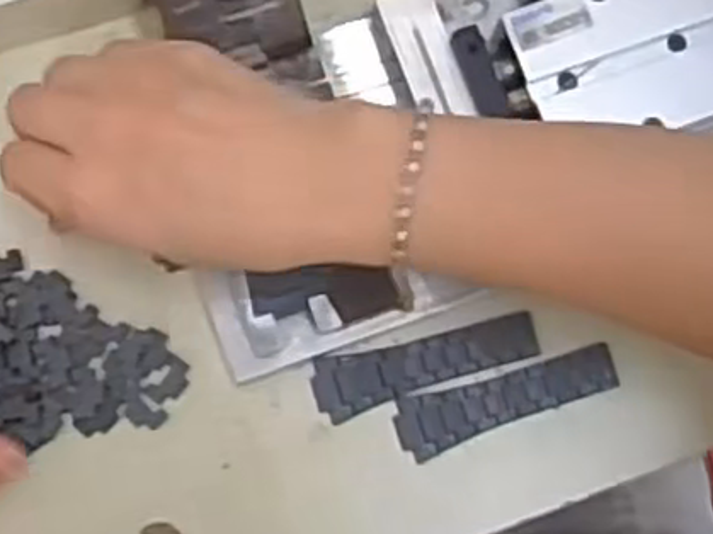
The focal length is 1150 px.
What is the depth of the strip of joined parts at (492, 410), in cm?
43.8
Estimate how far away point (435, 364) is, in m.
0.434
